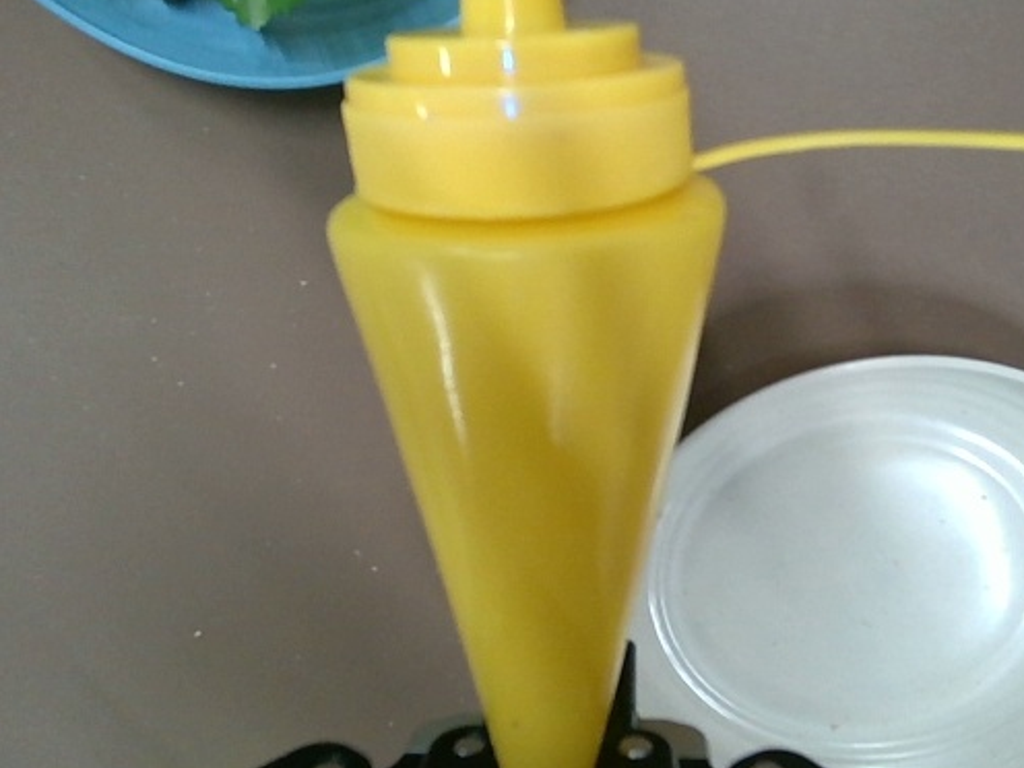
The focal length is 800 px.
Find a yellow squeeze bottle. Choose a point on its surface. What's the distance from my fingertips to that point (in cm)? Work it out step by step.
Where the fingertips would meet: at (576, 688), depth ≈ 16.4 cm
Yellow squeeze bottle: at (525, 240), depth ≈ 8.7 cm
Ahead = object depth − fingertip depth = 8.7 − 16.4 = -7.7 cm
Right of the fingertips ≈ 0.0 cm
Down from the fingertips ≈ -7.7 cm
Total distance = √(ahead² + right² + down²) = √((-7.7)² + 0.0² + (-7.7)²) = 10.9 cm
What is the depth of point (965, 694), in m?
0.30
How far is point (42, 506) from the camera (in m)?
0.31
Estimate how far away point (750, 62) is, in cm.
23.2
